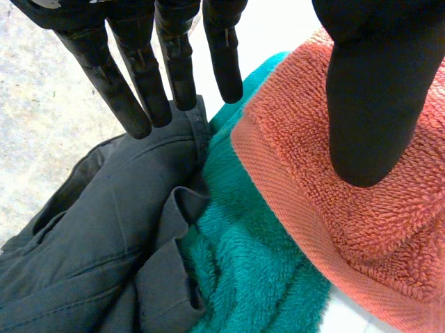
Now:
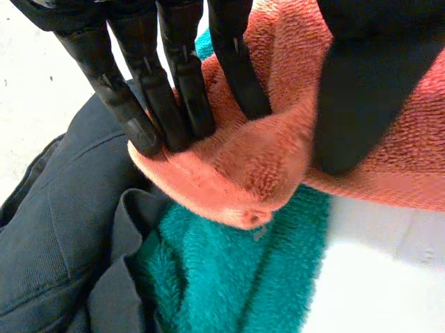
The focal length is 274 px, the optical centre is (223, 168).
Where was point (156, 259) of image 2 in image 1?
[197, 247]
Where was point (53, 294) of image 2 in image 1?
[113, 265]
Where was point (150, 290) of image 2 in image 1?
[191, 271]
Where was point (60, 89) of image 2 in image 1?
[99, 103]
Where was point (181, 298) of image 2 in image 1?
[216, 282]
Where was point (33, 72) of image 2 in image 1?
[79, 86]
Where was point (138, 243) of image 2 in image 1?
[185, 230]
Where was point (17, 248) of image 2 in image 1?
[84, 225]
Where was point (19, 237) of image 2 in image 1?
[86, 217]
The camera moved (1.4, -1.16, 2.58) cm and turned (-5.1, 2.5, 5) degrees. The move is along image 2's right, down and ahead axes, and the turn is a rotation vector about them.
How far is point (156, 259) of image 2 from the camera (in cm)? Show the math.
In image 1: (197, 247)
Lens distortion: small
Without the rotation = (197, 247) rotated by (5.1, -2.5, -5) degrees = (191, 224)
Disparity in x = 191 - 156 = 35 px
Pixels from centre = 191 - 223 = -32 px
Depth = (focal length × move right - pixels from centre × move ahead) / disparity = (274 × 1.4 - (-32) × 2.58) / 35 = (383.6 - (-82.56)) / 35 = 466.16 / 35 = 13.3 cm
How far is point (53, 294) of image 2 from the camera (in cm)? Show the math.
In image 1: (113, 265)
Lens distortion: small
Without the rotation = (113, 265) rotated by (5.1, -2.5, -5) degrees = (110, 249)
Disparity in x = 110 - 53 = 57 px
Pixels from centre = 110 - 223 = -113 px
Depth = (focal length × move right - pixels from centre × move ahead) / disparity = (274 × 1.4 - (-113) × 2.58) / 57 = (383.6 - (-291.54)) / 57 = 675.14 / 57 = 11.8 cm
